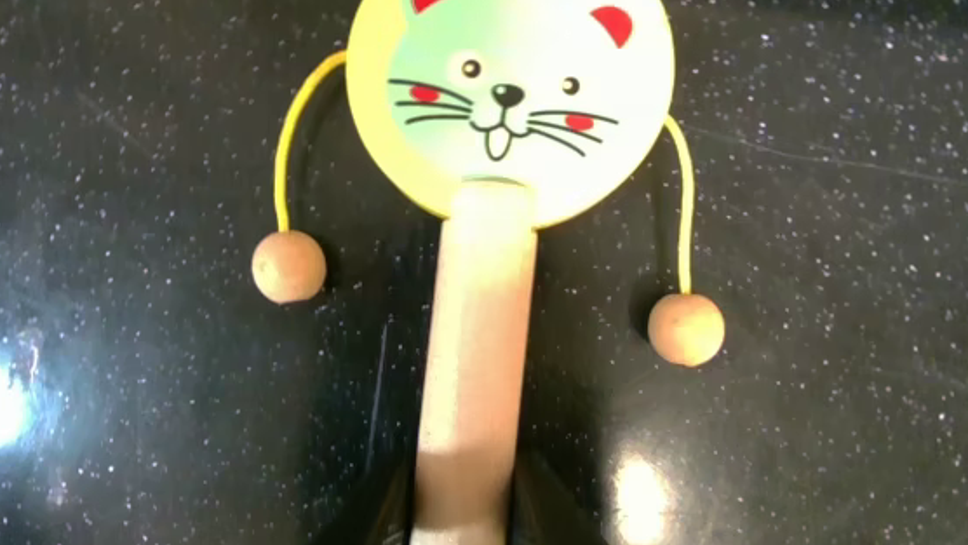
Query: Can you estimate how wide the small round wooden bead at (x=289, y=260) actually is?
Result: Approximately 1.1 cm.
